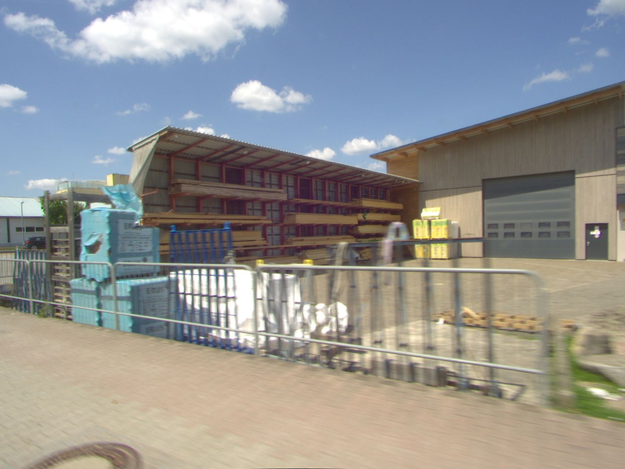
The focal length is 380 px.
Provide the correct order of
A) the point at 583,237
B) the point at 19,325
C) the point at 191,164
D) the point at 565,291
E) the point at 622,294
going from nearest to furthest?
the point at 19,325 → the point at 622,294 → the point at 565,291 → the point at 191,164 → the point at 583,237

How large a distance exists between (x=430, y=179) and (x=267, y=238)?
52.2ft

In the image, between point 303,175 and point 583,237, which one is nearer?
point 303,175

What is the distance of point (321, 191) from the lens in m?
25.2

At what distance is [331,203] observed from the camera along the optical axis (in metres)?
24.3

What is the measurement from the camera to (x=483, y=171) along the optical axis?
28217mm

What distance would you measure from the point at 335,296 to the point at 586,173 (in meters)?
26.3

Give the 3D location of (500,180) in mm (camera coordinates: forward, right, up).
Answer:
(27874, 13311, 3696)

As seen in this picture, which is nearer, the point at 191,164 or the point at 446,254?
the point at 191,164

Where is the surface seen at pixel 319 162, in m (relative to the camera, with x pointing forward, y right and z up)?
(20.58, 0.34, 3.72)

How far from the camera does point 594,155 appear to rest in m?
24.3

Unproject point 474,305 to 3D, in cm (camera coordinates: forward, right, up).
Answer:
(1099, 455, -192)

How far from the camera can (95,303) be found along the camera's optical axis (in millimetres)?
6920

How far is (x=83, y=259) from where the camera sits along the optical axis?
710 centimetres

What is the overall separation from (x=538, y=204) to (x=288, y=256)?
1753cm

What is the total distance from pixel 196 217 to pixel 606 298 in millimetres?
14382

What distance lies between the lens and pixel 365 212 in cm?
2953

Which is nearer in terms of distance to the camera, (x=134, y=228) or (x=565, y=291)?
(x=134, y=228)

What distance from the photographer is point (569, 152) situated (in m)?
25.1

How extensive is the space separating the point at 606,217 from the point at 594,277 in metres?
9.97

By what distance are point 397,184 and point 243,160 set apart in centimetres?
1465

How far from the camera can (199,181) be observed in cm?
1652

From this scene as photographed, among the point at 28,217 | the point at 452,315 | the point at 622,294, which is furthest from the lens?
the point at 28,217
